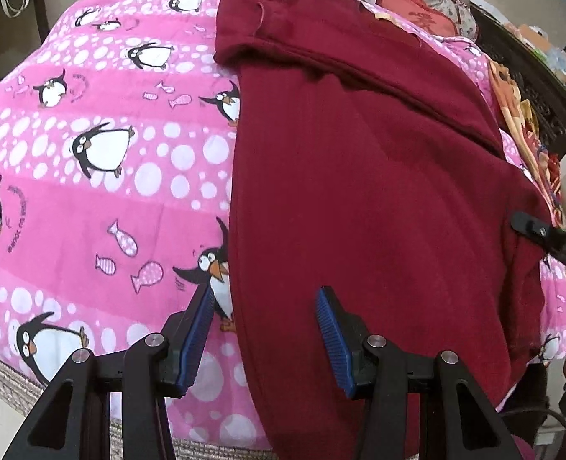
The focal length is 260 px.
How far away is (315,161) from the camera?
168 mm

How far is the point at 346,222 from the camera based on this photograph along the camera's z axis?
15.2 cm

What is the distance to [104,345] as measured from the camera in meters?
0.10

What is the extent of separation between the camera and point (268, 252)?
13.7 cm

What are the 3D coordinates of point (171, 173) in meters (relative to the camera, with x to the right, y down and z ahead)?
(-0.073, -0.038, 0.156)

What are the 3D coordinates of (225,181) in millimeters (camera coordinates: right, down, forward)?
(-37, -32, 162)

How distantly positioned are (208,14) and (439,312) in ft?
1.34

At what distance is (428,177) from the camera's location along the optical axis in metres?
0.18

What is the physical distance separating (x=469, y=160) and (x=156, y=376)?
272 mm

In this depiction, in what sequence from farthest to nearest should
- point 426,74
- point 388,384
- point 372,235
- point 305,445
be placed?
point 426,74
point 372,235
point 305,445
point 388,384

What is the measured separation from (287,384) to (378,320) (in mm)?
60

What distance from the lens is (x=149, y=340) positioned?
72mm

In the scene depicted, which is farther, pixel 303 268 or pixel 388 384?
pixel 303 268

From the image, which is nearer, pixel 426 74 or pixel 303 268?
pixel 303 268

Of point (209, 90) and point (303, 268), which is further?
point (209, 90)

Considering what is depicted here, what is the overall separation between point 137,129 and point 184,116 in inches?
1.53

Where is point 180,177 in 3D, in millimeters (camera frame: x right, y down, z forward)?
(-67, -35, 156)

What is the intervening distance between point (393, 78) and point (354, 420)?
0.30 meters

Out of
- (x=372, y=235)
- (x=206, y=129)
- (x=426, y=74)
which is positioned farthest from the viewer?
(x=426, y=74)

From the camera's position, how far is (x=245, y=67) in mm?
201

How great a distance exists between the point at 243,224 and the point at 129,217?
7.3 centimetres

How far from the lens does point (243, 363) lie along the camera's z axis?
0.376 ft

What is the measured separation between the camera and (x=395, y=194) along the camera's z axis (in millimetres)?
163
